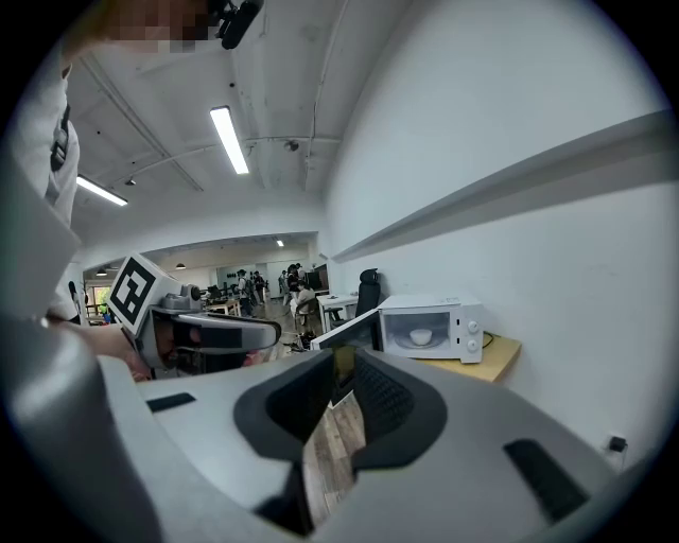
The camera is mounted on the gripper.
> What is the distance between the camera and the white bowl? No need to be exact. Spell it out.
Sixty-seven centimetres
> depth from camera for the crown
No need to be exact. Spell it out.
Not in the image
